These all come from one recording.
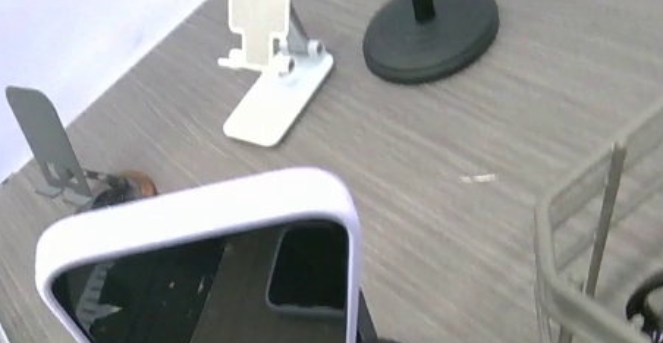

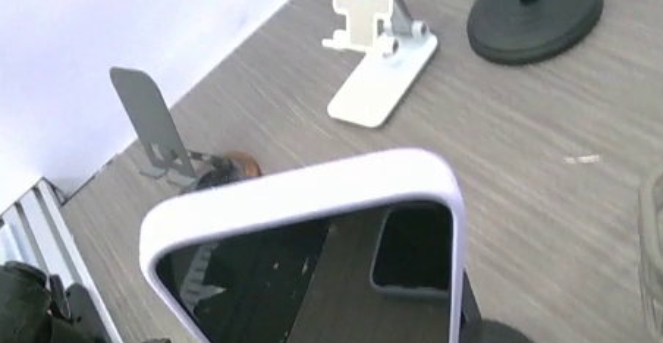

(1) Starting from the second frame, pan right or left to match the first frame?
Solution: right
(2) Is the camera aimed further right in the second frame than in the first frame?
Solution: no
